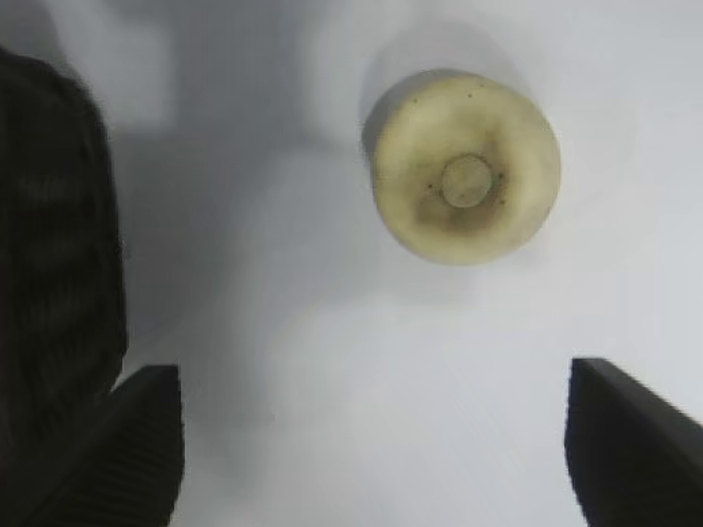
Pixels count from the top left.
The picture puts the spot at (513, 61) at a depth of 0.243 m.
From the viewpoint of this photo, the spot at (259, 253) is 0.276 m away.
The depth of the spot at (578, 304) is 0.248 m.
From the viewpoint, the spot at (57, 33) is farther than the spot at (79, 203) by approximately 0.041 m.
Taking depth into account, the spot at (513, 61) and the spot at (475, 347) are 0.104 m apart.
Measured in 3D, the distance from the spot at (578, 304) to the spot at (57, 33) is 0.235 m.
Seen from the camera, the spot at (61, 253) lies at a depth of 0.235 m.
